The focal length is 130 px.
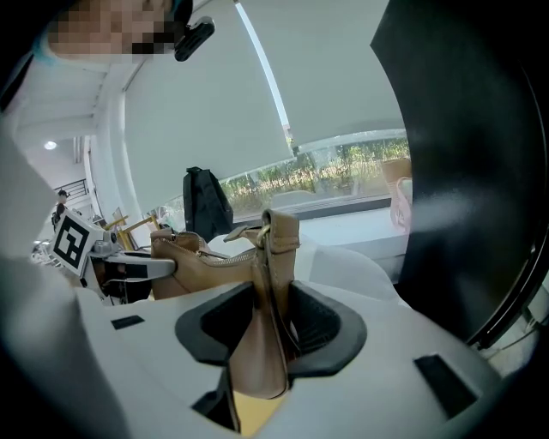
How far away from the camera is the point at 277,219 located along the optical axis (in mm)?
96

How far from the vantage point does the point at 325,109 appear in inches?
17.90

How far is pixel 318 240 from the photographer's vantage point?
50.4 cm

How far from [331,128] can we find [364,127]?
155 mm

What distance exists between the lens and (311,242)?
391 mm

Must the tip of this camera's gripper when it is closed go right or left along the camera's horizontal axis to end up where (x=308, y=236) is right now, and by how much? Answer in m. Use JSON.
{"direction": "right", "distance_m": 0.163}

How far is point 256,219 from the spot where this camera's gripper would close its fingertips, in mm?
761

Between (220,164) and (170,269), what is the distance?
0.714 meters

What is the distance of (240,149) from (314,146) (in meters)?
0.395

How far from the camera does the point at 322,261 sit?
13.42 inches

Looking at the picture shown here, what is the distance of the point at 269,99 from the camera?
0.524m

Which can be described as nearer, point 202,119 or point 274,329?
point 274,329

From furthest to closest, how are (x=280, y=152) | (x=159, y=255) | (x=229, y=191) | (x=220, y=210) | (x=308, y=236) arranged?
1. (x=229, y=191)
2. (x=220, y=210)
3. (x=280, y=152)
4. (x=308, y=236)
5. (x=159, y=255)

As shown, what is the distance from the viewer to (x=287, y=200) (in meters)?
0.840

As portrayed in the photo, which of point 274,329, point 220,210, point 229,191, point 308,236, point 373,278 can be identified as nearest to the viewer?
point 274,329

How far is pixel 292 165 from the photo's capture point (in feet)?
2.441

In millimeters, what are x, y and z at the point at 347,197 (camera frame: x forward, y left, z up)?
(708, -444, 114)

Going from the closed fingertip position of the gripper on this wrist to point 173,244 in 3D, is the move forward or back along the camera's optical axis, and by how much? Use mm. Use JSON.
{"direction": "forward", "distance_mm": 46}

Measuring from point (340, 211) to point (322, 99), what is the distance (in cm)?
57.1

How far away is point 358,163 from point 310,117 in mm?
384

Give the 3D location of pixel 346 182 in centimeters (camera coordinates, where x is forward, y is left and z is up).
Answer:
(69.3, -42.8, 20.5)

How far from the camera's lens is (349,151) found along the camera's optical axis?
2.033 feet

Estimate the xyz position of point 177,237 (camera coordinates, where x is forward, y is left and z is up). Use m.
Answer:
(0.170, 0.146, -0.033)

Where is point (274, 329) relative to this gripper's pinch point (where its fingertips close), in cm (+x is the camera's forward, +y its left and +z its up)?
(-1.6, -0.8, -4.4)

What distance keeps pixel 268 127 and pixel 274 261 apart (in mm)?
701

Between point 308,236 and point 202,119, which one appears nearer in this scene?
point 308,236

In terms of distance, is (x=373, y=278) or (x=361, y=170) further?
(x=361, y=170)
